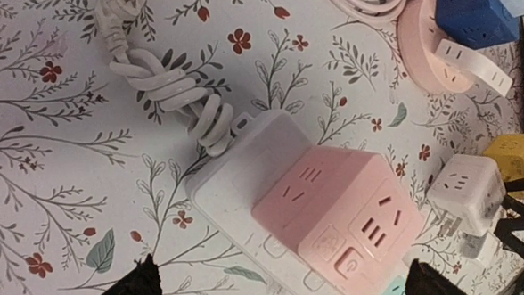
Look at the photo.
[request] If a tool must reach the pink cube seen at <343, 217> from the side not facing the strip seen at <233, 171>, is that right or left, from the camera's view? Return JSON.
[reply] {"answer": "right"}
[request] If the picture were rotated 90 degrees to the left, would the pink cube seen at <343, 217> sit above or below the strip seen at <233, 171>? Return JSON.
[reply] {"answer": "above"}
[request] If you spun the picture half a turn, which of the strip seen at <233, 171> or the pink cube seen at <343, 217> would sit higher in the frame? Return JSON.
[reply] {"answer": "the pink cube"}
